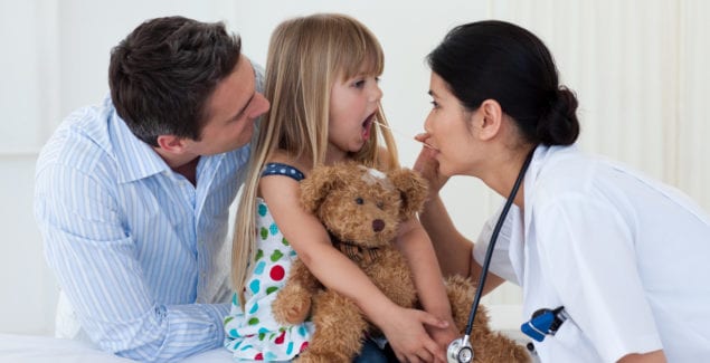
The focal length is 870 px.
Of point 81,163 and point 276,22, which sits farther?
point 276,22

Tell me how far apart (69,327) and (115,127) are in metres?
0.57

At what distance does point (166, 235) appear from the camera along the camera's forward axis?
1.99 m

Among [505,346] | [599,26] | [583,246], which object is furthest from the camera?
[599,26]

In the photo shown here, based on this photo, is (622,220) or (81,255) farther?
(81,255)

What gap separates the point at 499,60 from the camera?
1.62 metres

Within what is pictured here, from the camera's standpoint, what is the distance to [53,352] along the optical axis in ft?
5.82

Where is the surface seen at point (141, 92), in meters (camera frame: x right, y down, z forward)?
(-0.45, -0.19, 1.83)

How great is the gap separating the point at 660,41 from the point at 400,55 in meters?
1.08

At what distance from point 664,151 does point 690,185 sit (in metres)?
0.19

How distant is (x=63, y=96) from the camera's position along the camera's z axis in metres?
3.77

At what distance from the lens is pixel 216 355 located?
1881mm

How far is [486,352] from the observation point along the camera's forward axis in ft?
5.70

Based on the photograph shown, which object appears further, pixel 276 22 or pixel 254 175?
pixel 276 22

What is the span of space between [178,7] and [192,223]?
1965 millimetres

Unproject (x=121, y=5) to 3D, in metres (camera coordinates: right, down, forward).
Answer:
(-1.01, -0.76, 3.76)

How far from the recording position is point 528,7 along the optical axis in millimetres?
3561

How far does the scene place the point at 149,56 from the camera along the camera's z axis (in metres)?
1.82

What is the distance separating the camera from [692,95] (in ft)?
11.9

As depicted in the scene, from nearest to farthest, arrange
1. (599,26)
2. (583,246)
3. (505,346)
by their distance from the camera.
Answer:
(583,246) → (505,346) → (599,26)

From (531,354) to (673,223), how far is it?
0.52m

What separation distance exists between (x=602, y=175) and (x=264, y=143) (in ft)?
2.57

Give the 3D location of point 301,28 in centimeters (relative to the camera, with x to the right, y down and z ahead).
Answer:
(-12, -35, 199)
